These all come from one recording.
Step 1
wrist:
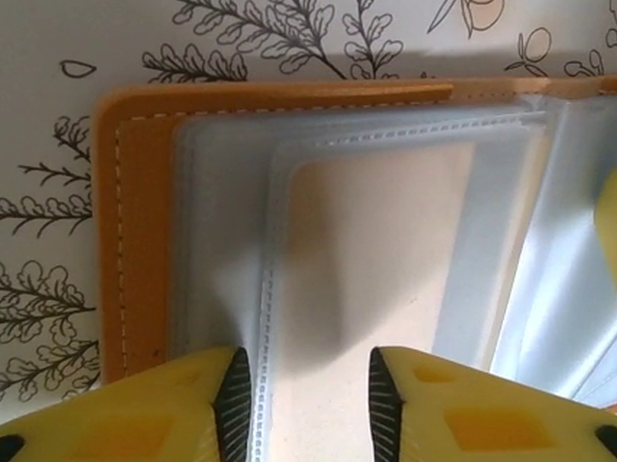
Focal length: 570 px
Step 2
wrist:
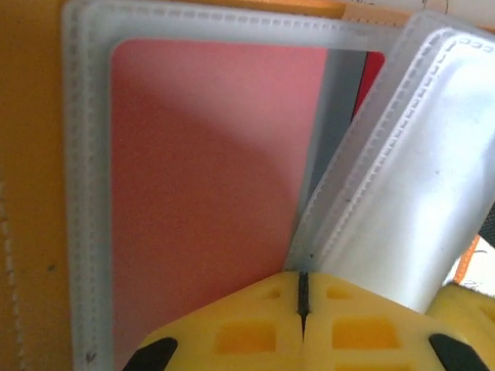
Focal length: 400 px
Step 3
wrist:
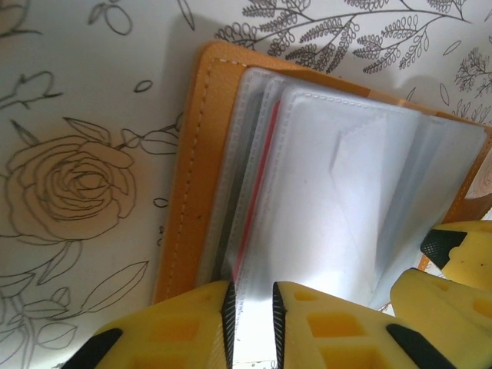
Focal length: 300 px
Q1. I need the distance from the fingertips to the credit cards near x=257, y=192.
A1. 3.3 centimetres

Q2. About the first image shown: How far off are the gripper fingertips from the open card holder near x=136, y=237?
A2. 3.6 centimetres

